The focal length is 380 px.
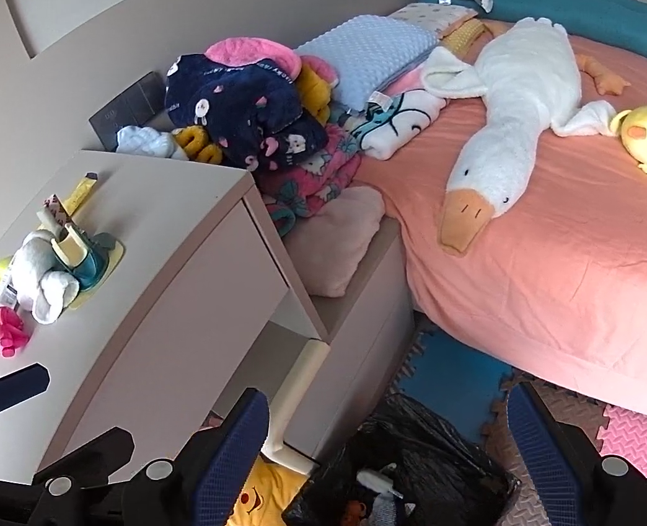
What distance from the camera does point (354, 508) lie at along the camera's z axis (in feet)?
2.398

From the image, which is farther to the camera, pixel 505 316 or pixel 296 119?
pixel 505 316

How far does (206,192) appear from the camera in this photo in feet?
1.154

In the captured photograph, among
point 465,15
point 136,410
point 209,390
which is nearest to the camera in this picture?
point 136,410

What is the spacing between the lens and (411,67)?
0.829 m

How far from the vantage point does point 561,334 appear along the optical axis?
2.102 ft

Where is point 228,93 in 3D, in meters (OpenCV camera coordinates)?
(-0.163, -0.274, 0.568)

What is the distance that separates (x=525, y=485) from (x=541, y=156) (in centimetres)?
73.5

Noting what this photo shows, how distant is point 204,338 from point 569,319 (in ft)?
2.060

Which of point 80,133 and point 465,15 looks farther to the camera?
point 465,15

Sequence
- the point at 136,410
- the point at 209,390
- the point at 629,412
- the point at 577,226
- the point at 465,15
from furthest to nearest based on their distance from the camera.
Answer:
the point at 465,15, the point at 629,412, the point at 577,226, the point at 209,390, the point at 136,410

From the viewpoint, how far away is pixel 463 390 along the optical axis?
878 mm

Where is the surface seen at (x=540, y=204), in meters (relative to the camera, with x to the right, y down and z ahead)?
(0.380, -0.112, 0.595)

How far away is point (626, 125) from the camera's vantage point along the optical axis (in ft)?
2.010

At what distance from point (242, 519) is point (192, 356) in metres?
0.618

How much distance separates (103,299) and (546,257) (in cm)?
64.2

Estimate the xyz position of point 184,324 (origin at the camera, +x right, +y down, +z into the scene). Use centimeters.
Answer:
(-13.2, 5.5, 34.0)

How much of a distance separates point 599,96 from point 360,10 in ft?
2.789

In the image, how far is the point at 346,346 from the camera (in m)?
0.652

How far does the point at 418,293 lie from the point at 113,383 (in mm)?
662

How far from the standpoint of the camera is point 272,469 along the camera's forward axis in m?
0.832

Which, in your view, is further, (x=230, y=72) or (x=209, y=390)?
(x=230, y=72)

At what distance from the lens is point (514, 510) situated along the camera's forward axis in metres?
0.641
